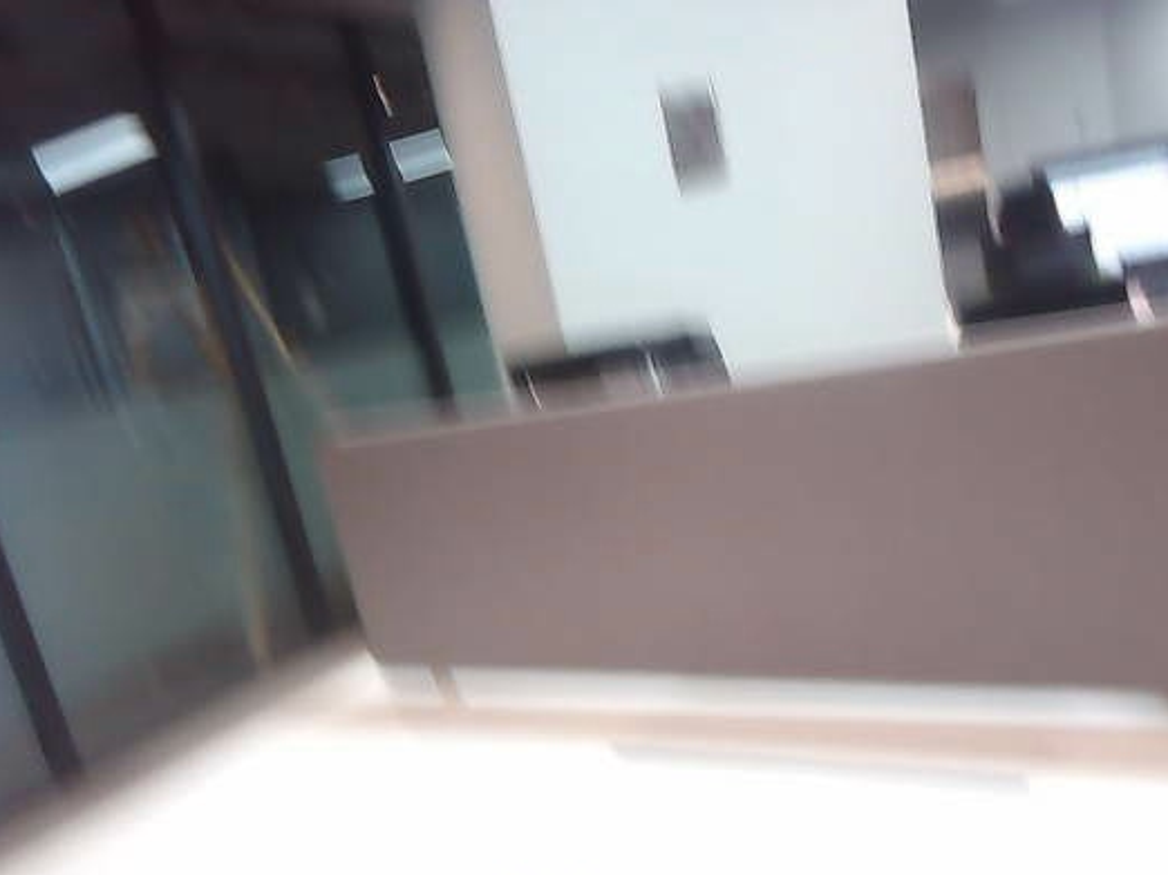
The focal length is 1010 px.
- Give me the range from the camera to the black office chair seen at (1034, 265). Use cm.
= 307.5
